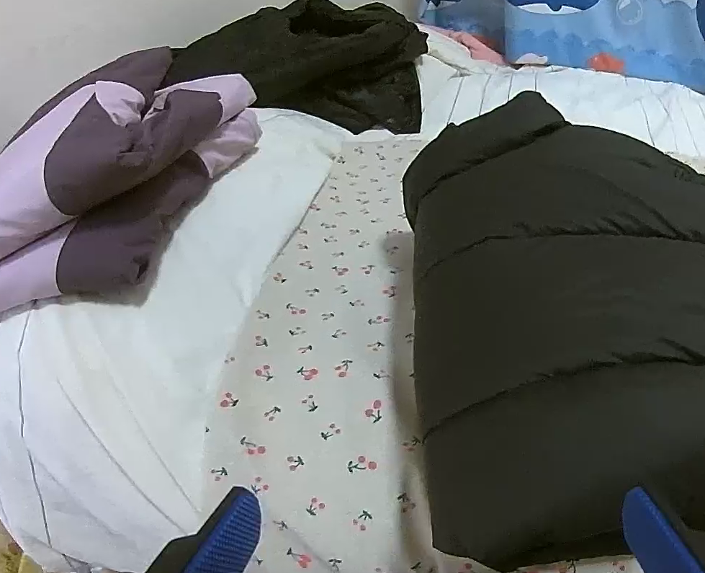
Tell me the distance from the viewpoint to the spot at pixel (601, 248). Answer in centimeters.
22.5 centimeters
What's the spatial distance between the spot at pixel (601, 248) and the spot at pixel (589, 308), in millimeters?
54 millimeters
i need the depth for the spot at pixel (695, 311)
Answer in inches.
6.9 inches
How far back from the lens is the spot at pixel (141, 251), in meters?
0.326 meters
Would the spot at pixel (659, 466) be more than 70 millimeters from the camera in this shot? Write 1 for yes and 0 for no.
1
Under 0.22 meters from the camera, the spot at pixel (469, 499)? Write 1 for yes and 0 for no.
1
